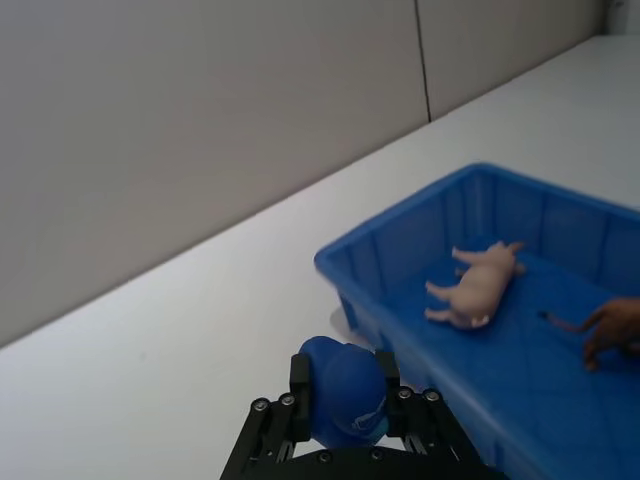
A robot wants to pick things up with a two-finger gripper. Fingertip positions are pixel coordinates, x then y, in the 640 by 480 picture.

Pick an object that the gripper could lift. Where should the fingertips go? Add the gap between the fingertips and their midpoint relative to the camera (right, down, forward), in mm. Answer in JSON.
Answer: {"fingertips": [[441, 284], [517, 347]], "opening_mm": 79, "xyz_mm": [114, 58, 292]}

